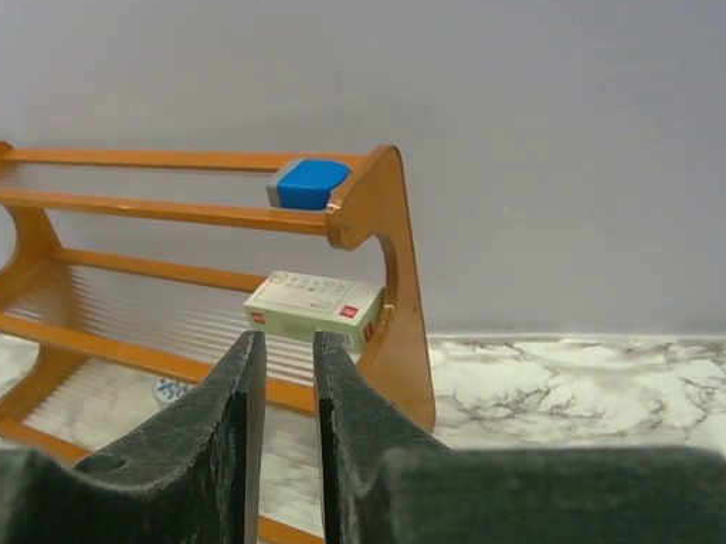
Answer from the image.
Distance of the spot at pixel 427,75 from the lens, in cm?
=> 57.1 centimeters
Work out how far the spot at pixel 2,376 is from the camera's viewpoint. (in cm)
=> 80.6 centimeters
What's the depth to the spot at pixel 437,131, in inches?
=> 23.7 inches
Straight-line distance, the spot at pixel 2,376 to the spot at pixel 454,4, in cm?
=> 73.7 centimeters
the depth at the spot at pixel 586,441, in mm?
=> 588 millimeters
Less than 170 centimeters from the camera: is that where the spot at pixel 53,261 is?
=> yes
